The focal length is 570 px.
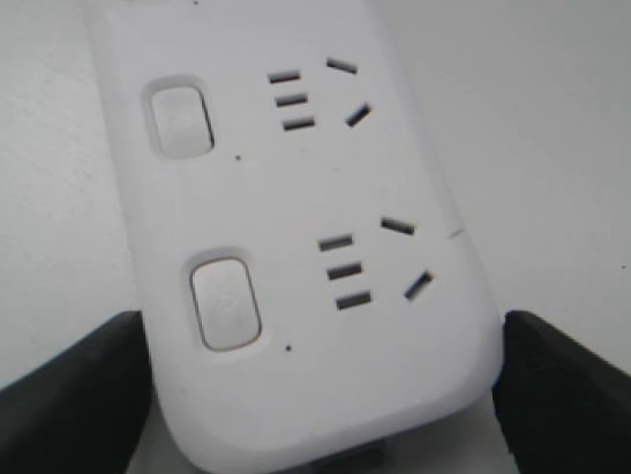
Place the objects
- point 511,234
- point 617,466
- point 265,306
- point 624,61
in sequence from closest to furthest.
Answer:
point 617,466 < point 265,306 < point 511,234 < point 624,61

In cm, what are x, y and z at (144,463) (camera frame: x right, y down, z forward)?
(-3.6, 4.8, 12.2)

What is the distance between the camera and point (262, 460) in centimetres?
9.2

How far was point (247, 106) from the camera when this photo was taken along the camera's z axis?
113 millimetres

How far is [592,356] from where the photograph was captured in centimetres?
9.6

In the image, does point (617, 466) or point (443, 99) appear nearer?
point (617, 466)

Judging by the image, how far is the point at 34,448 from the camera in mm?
75

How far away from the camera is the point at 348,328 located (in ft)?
0.328

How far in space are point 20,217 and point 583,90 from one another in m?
0.160

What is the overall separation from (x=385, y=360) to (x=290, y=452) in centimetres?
2.2

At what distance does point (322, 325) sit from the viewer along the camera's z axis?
0.326ft

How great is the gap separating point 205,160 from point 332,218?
1.05 inches

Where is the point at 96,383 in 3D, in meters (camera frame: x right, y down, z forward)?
(-0.036, 0.024, 0.095)

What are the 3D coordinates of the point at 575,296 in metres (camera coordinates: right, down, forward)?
(0.068, 0.016, 0.148)

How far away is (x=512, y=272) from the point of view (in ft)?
0.487

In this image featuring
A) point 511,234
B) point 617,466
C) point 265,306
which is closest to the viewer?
point 617,466

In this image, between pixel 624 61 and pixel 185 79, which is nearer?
pixel 185 79

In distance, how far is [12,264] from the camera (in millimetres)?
133

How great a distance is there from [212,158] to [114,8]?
0.041 metres

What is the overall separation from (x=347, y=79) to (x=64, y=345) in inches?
3.37

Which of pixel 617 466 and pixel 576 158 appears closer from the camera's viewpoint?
pixel 617 466

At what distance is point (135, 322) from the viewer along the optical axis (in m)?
0.112
